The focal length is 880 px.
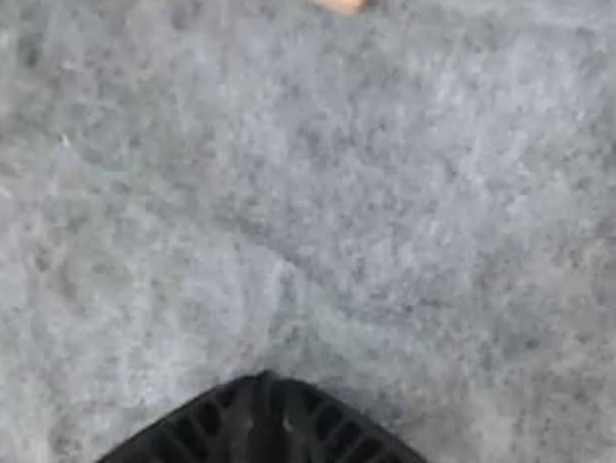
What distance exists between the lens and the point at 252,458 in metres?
0.109

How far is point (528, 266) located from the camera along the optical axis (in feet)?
0.387

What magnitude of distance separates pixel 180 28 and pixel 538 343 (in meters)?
0.063

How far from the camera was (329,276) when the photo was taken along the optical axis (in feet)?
0.382

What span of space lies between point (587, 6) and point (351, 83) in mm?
31

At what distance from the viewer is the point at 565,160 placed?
11.5 centimetres

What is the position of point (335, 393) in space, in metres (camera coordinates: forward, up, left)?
(0.119, -0.022, -0.004)

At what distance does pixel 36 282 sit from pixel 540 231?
0.215 feet

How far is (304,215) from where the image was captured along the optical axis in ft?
0.376

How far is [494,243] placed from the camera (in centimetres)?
11.7

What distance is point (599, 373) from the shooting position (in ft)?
0.400

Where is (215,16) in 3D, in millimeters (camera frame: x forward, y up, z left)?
(109, 26, 11)

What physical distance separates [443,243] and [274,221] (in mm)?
23

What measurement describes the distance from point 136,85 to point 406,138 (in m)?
0.034

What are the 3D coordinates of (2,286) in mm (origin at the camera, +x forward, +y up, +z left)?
(113, -7, 38)

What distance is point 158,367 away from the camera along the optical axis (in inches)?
4.60

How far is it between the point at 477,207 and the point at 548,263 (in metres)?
0.013

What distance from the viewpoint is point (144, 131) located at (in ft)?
0.364
